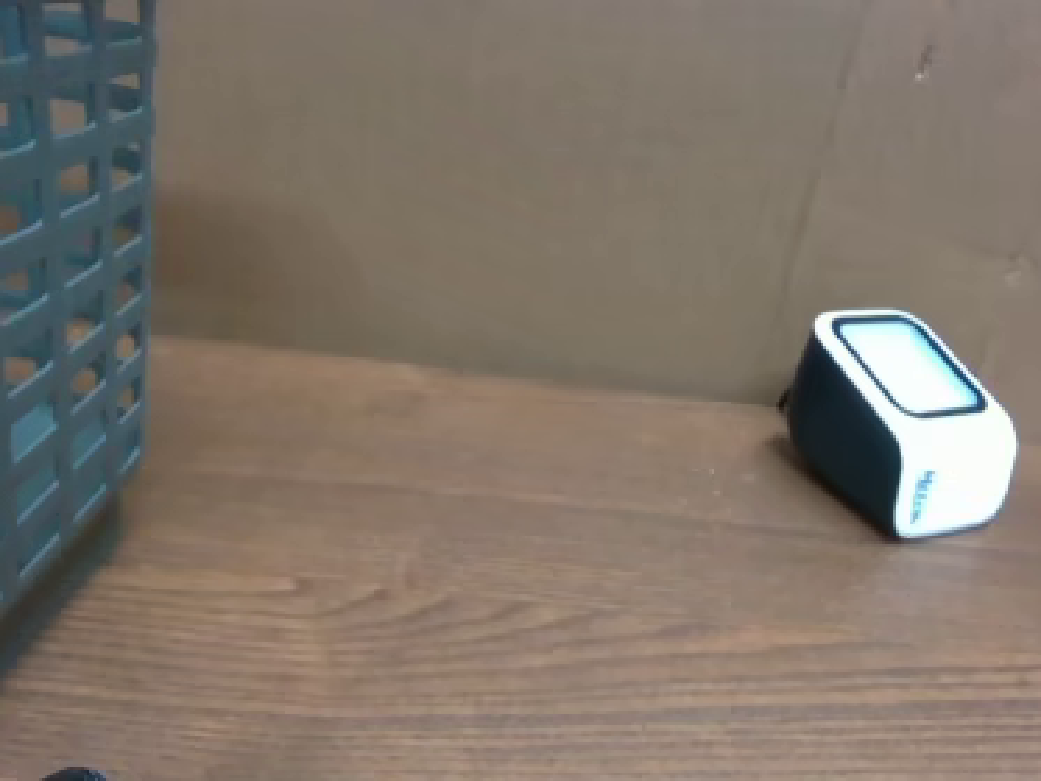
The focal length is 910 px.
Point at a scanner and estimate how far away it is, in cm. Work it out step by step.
Position in the image: (908, 419)
Edge pixels: (806, 337), (990, 521)
Span in the image = sqrt((990 - 806)**2 + (521 - 337)**2) = 260 px
Actual span ~ 14.6 cm
Distance = focal length * actual span / span in the image = 910 * 14.6 / 260 = 51.1 cm
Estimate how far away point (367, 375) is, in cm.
59.8
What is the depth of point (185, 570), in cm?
39.4
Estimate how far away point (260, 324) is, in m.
0.62
